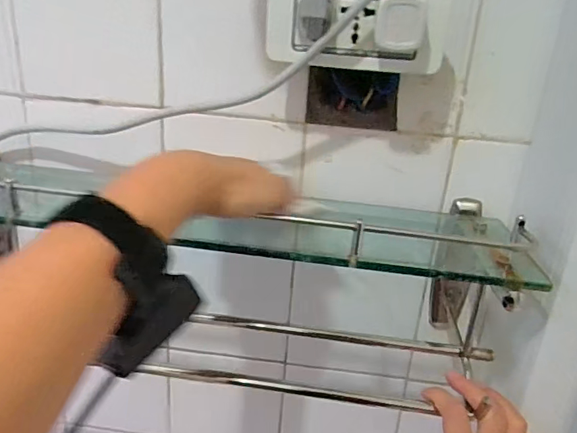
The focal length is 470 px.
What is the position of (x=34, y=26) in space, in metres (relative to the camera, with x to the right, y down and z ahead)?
(-0.267, -0.200, 0.499)

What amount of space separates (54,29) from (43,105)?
83mm

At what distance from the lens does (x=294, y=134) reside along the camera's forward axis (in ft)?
1.65

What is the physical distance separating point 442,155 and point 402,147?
0.04 m

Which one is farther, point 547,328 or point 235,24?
point 235,24

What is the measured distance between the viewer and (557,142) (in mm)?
426

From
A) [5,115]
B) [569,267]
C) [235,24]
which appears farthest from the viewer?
[5,115]

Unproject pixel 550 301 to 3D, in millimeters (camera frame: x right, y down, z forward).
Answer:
(224, 72, 402)

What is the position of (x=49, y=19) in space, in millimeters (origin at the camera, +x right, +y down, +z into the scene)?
(-250, -206, 496)

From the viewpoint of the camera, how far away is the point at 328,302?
0.57 metres

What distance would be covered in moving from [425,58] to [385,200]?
0.519 ft

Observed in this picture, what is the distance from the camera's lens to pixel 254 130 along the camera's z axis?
0.51m

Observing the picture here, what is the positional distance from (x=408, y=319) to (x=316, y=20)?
1.182 feet

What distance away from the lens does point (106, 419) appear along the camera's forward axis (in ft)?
2.17

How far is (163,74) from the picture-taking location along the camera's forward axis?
0.50m

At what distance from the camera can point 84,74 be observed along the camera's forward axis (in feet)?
1.68

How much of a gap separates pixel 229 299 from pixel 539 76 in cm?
41.5

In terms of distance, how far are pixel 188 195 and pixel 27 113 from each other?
34.1cm

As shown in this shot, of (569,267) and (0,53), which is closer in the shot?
(569,267)

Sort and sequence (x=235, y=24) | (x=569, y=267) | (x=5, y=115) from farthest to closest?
(x=5, y=115) → (x=235, y=24) → (x=569, y=267)

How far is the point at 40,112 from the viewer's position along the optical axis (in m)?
0.53

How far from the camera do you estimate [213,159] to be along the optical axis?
1.039ft

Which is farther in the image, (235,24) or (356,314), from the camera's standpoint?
(356,314)
